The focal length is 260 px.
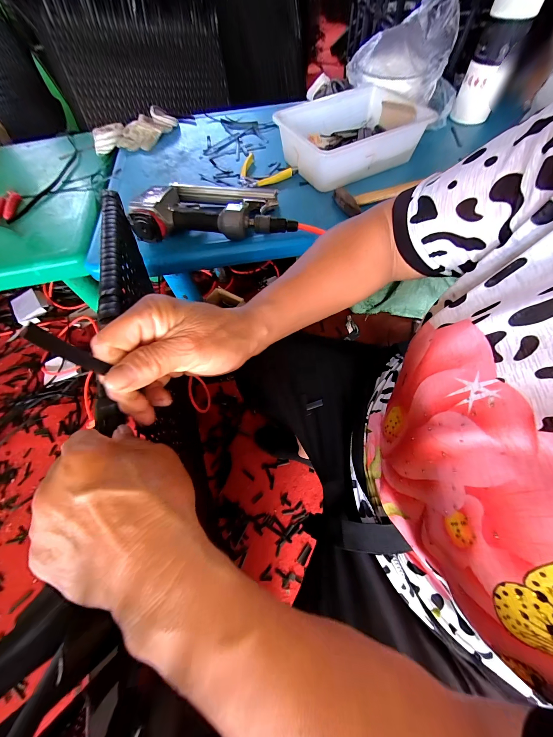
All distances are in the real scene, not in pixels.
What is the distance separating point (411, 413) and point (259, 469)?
611 mm

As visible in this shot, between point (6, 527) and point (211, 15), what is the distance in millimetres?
1953

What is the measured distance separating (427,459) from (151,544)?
0.639 ft

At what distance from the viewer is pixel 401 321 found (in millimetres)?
950

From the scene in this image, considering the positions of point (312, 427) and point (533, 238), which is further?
point (312, 427)

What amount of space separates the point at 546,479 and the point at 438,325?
0.131 meters

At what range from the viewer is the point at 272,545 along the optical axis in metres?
0.674

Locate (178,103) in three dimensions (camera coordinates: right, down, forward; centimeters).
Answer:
(-44.8, -121.7, 120.3)

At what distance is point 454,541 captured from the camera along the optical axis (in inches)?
6.77

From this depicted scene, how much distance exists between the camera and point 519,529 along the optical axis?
14.1 cm

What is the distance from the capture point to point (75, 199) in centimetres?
59.8

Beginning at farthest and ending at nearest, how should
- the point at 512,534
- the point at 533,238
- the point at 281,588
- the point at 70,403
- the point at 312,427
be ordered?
1. the point at 70,403
2. the point at 281,588
3. the point at 312,427
4. the point at 533,238
5. the point at 512,534

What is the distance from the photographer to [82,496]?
0.423 ft

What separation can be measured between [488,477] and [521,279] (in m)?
0.130

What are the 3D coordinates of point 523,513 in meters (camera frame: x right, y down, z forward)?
(0.133, 0.078, 0.141)

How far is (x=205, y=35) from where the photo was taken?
1111 mm

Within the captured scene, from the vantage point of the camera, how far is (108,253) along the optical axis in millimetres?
289

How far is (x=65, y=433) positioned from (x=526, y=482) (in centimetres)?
110.6

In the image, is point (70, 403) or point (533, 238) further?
point (70, 403)

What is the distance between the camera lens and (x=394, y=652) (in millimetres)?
158

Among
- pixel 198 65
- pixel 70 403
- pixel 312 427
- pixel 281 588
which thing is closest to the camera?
pixel 312 427

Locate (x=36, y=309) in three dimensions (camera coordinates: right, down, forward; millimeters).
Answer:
(-1021, -250, 1115)

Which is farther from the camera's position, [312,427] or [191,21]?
[191,21]
